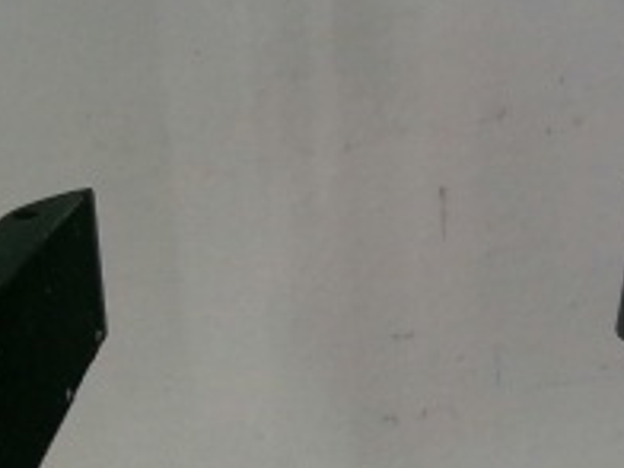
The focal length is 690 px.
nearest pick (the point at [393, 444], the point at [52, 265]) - The point at [52, 265]
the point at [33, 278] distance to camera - 0.08 m
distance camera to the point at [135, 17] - 0.18 m
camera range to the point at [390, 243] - 0.20 m
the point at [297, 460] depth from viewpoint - 0.21 m
